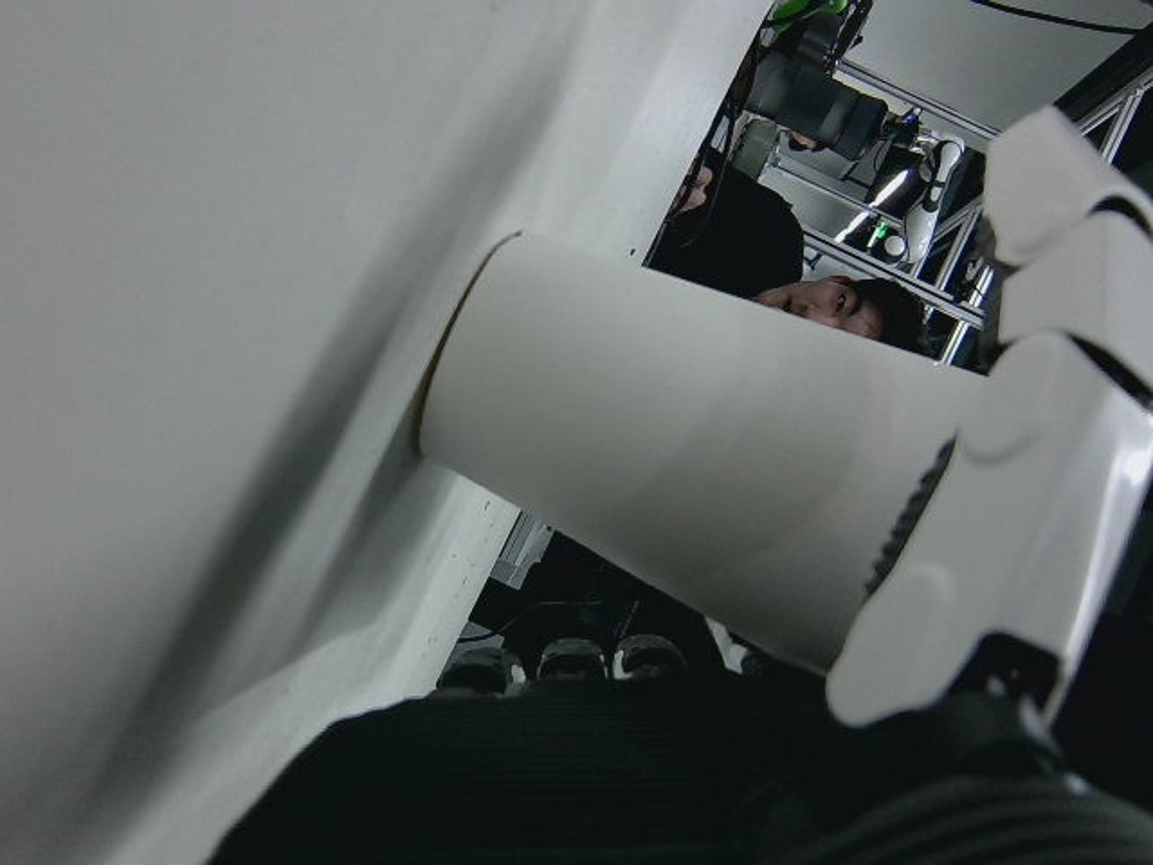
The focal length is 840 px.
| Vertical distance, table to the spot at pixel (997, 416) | 7.6 cm |
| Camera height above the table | 4.3 cm |
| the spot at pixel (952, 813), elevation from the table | 8.5 cm |
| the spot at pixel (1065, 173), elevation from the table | 7.6 cm |
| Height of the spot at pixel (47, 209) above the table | 0.0 cm |
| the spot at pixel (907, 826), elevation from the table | 8.2 cm |
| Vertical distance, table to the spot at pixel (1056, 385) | 7.9 cm |
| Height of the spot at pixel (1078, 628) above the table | 8.9 cm |
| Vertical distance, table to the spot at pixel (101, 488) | 0.0 cm |
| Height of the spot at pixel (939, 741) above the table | 8.1 cm |
